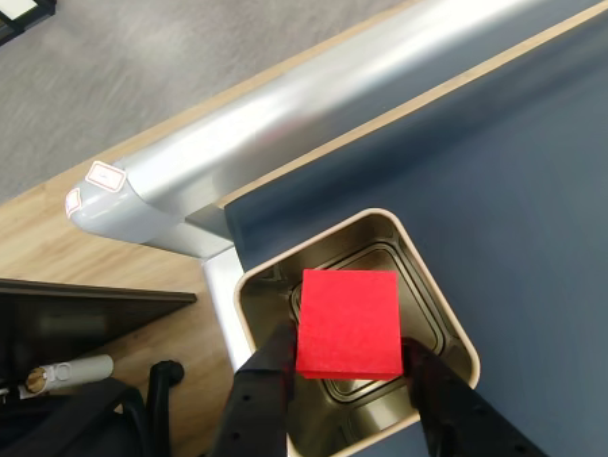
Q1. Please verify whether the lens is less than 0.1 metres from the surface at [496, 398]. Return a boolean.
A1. False

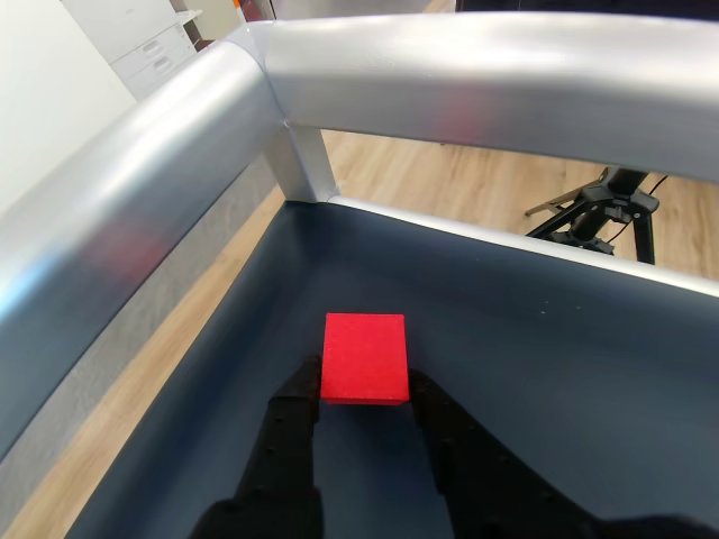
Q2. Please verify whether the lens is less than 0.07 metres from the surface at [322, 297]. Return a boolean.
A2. False

